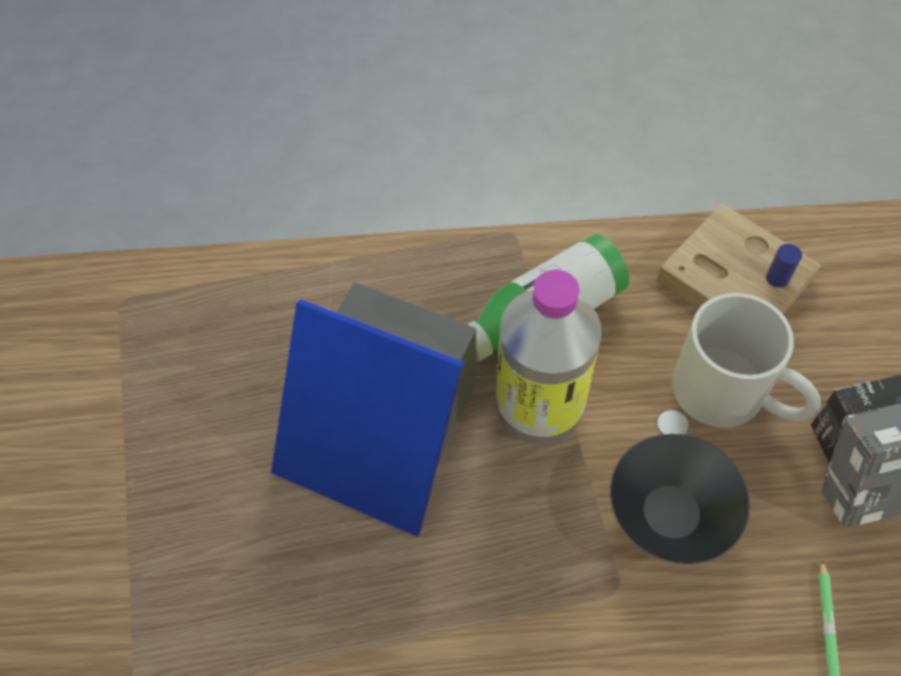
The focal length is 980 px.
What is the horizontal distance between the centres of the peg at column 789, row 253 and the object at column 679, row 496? 22.4 cm
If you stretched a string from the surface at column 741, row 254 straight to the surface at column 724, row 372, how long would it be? 16.5 cm
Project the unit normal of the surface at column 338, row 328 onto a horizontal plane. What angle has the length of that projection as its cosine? 33 degrees
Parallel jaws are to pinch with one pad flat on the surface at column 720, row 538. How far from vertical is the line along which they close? 47 degrees
